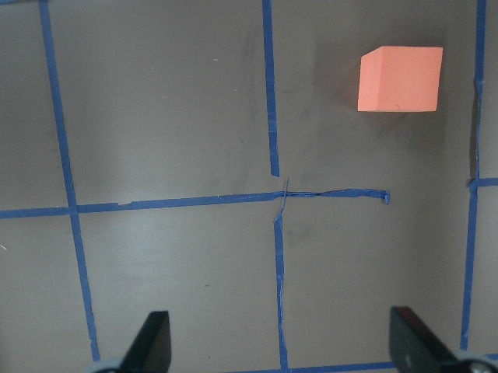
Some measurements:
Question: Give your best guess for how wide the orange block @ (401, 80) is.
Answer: It's about 8.1 centimetres across.

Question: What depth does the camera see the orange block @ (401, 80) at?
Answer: The orange block @ (401, 80) sits about 34.8 centimetres away.

